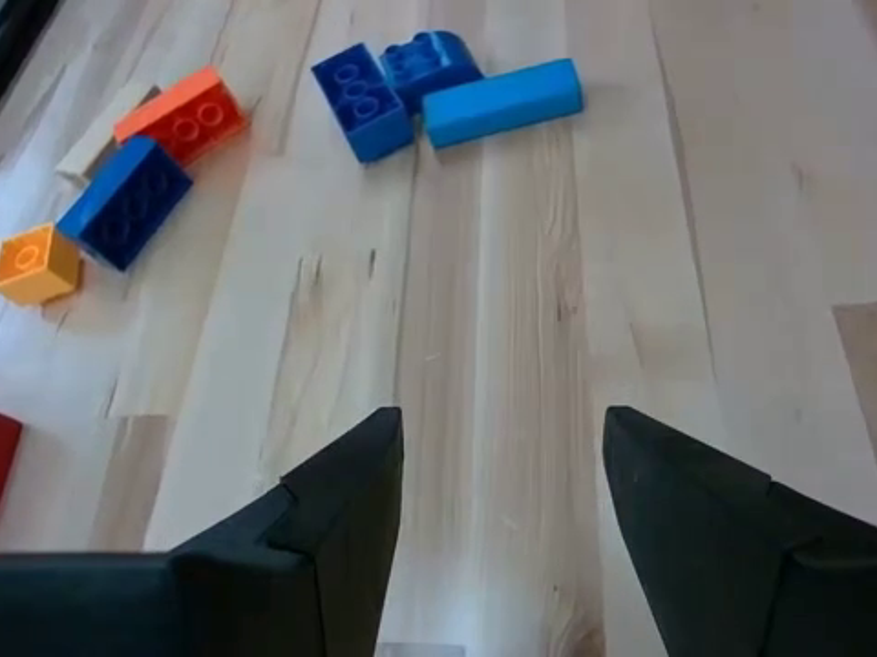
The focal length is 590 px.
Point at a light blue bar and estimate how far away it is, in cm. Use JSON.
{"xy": [508, 101], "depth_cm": 28.1}
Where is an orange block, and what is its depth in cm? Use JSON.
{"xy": [192, 117], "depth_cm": 32.5}
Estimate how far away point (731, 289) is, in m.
0.225
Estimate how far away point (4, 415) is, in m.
0.267
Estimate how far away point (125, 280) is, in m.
0.305
